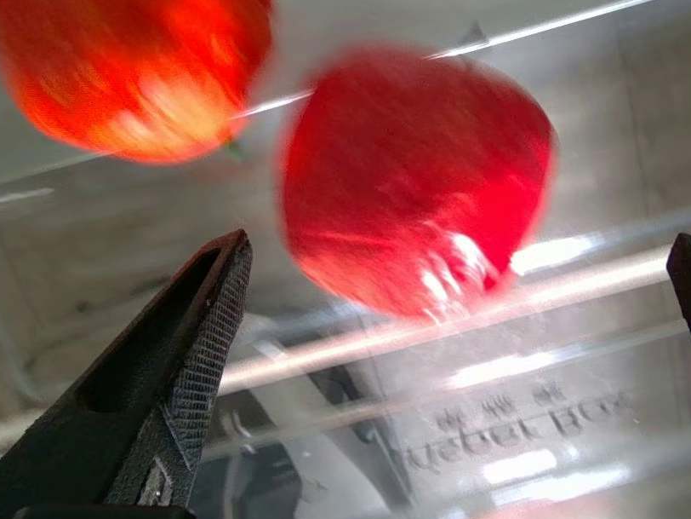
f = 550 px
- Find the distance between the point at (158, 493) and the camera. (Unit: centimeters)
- ~7.9 cm
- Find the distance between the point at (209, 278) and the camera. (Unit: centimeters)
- ~10.5 cm
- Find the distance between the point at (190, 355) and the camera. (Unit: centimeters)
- ~8.9 cm
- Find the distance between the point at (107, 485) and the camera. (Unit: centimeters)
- ~6.6 cm
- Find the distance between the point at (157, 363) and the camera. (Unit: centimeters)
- ~8.5 cm
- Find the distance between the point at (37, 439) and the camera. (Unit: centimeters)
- ~7.2 cm
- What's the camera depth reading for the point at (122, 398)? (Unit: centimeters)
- ~8.1 cm
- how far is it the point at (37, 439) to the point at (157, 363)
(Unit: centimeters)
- ~1.8 cm
